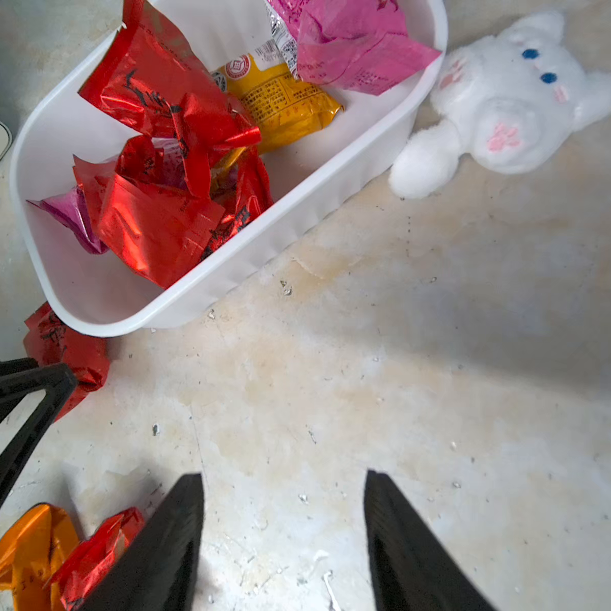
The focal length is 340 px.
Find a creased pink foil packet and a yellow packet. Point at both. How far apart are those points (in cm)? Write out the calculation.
Creased pink foil packet: pixel (357, 49), depth ≈ 14.3 cm
Yellow packet: pixel (289, 107), depth ≈ 19.7 cm
Gap in the image plane ≈ 2.6 cm
Depth gap = 19.7 − 14.3 = 5.4 cm
Total distance = √(gap in the image plane² + depth gap²) = √(2.6² + 5.4²) = 6.0 cm
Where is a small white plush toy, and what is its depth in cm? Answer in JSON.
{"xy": [514, 96], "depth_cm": 16.6}
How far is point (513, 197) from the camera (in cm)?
19.6
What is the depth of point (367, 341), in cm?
20.3
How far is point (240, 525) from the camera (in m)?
0.203
